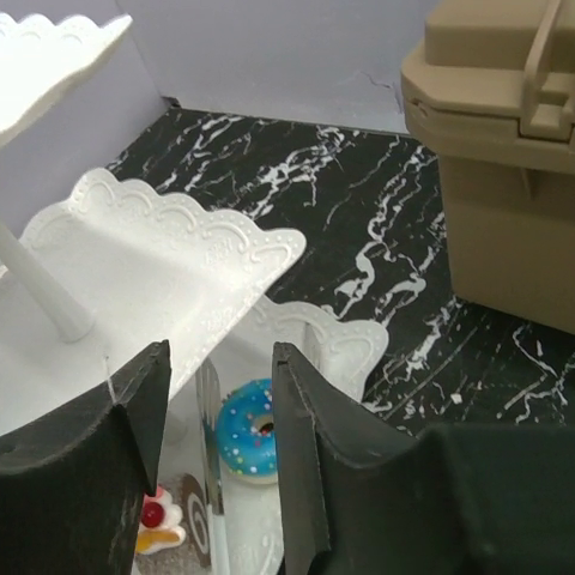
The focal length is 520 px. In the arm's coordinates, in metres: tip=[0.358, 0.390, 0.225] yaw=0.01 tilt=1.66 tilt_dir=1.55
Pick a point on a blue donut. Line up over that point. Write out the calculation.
Blue donut: at (244, 425)
Where the gripper would land: (342, 570)
Offset right in the picture ≈ -0.041 m
Offset up in the picture ≈ 0.073 m
Picture right, in the arm's axes = (cos(yaw), sin(yaw)) = (cos(0.01), sin(0.01)) = (1.000, 0.010)
Picture up, in the arm's axes = (-sin(yaw), cos(yaw)) = (-0.010, 1.000)
Move = offset right * picture right + offset up * picture up = -0.041 * (1.000, 0.010) + 0.073 * (-0.010, 1.000) = (-0.042, 0.073) m
New position = tip + move = (0.358, 0.390) + (-0.042, 0.073) = (0.316, 0.463) m
Length of the move = sqrt((-0.042)^2 + 0.073^2) = 0.084 m
Lined up before moving (within 0.02 m)? 0.084 >= 0.02, so no
